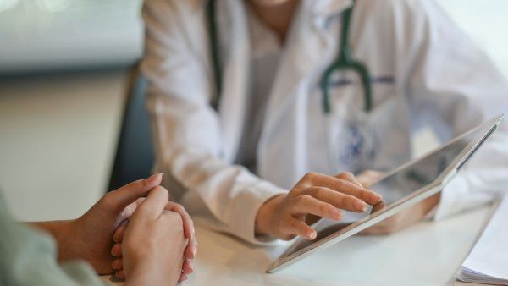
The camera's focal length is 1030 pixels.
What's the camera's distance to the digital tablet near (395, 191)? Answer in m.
0.879 metres

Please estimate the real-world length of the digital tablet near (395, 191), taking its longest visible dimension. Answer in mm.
230 millimetres

